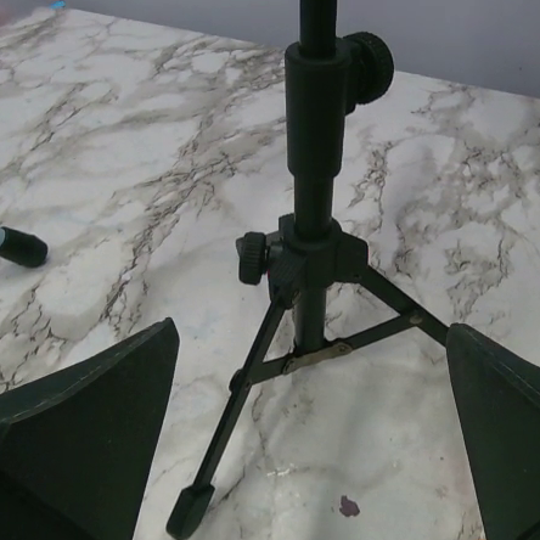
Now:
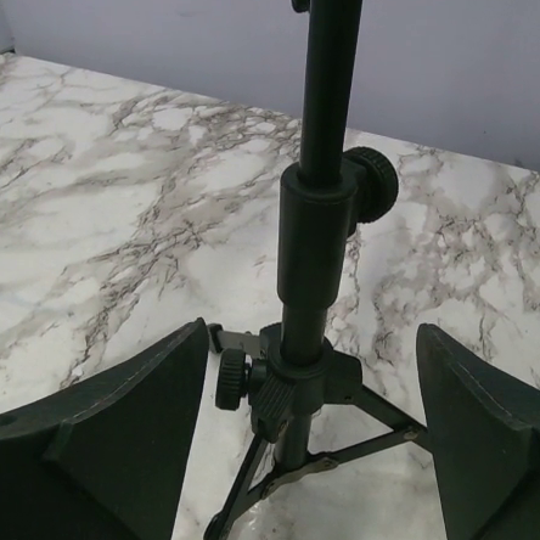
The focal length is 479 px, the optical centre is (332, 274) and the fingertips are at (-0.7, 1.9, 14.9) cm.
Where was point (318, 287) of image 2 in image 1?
[323, 154]
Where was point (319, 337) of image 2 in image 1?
[326, 211]
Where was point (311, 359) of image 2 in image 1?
[320, 233]
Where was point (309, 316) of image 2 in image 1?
[316, 188]
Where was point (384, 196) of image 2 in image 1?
[380, 76]
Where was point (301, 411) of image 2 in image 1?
[313, 284]
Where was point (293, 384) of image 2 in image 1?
[304, 256]
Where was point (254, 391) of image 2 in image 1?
[271, 264]
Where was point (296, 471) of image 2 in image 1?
[313, 353]
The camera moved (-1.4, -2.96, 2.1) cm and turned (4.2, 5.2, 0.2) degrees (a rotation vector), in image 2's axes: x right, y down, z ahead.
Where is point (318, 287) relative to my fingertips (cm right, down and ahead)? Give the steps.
In image 1: (323, 154)
Lens distortion: small
Corrected for the turn = (323, 154) rotated by (-4.2, -5.2, -0.2) degrees = (279, 190)
Parallax in y = 190 - 287 = -97 px
Pixels from centre = 190 - 274 = -84 px
Depth = (focal length * move down - pixels from centre * move ahead) / parallax = (479 * (-2.96) - (-84) * 2.1) / (-97) = (-1417.84 - (-176.4)) / (-97) = -1241.44 / (-97) = 12.8 cm
Right of the camera = (x - centre x) * depth / focal length = (318 - 332) * 12.8 / 479 = -0.4 cm
Down from the camera = (y - centre y) * depth / focal length = (287 - 274) * 12.8 / 479 = 0.3 cm
From the fingertips = (right, down, depth) - fingertips = (-0.4, 0.3, 12.8) - (-0.7, 1.9, 14.9) = (0.3, -1.6, -2.1) cm
Between the fingers? no
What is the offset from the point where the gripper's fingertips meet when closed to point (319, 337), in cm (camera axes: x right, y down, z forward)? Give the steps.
In image 1: (326, 211)
Lens distortion: small
Corrected for the turn = (326, 211) rotated by (-4.2, -5.2, -0.2) degrees = (282, 246)
Parallax in y = 246 - 337 = -91 px
Pixels from centre = 246 - 274 = -28 px
Depth = (focal length * move down - pixels from centre * move ahead) / parallax = (479 * (-2.96) - (-28) * 2.1) / (-91) = (-1417.84 - (-58.8)) / (-91) = -1359.04 / (-91) = 14.9 cm
Right of the camera = (x - centre x) * depth / focal length = (319 - 332) * 14.9 / 479 = -0.4 cm
Down from the camera = (y - centre y) * depth / focal length = (337 - 274) * 14.9 / 479 = 2.0 cm
From the fingertips = (right, down, depth) - fingertips = (-0.4, 2.0, 14.9) - (-0.7, 1.9, 14.9) = (0.3, 0.1, 0.0) cm
Between the fingers? yes
